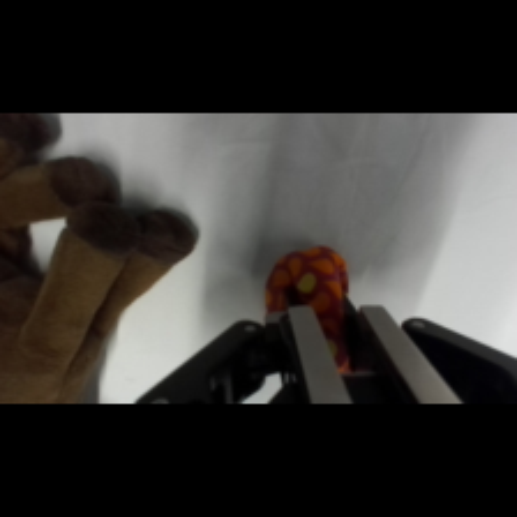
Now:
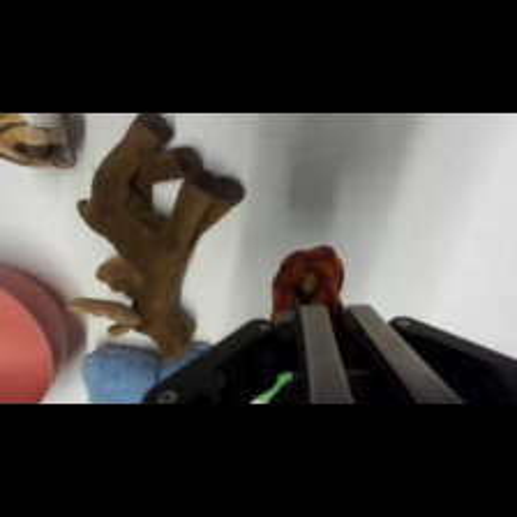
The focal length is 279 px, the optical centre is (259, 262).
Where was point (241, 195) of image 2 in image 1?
[190, 242]
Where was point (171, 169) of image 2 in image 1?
[45, 201]
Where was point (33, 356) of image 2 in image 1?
out of view
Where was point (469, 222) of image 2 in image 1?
out of view
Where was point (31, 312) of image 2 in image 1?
out of view
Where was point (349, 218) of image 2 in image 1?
[378, 276]
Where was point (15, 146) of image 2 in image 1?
out of view
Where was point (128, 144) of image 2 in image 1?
out of view
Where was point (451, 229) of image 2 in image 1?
out of view
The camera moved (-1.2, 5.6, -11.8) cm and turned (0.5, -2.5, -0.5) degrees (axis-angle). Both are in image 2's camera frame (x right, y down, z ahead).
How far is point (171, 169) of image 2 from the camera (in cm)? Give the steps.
In image 1: (45, 201)
Lens distortion: small
Without the rotation = (45, 201) rotated by (-0.5, 2.5, 0.5) degrees = (65, 204)
Disparity in x = 65 − 171 = -106 px
Pixels from centre = 65 − 259 = -194 px
Depth = (focal length × move right − pixels from centre × move ahead) / disparity = (279 × (-1.2) − (-194) × (-11.8)) / (-106) = (-334.8 − 2289.2) / (-106) = -2624 / (-106) = 24.8 cm
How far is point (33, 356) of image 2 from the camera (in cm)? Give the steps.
In image 1: out of view, so can't triangulate
Estimated depth ≈ 32.3 cm
